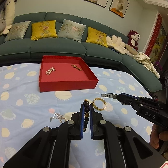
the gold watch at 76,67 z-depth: 47 cm
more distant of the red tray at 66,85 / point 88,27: point 88,27
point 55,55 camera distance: 86 cm
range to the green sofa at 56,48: 83 cm
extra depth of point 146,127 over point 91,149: 8 cm
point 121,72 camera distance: 65 cm
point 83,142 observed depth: 18 cm
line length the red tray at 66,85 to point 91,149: 23 cm
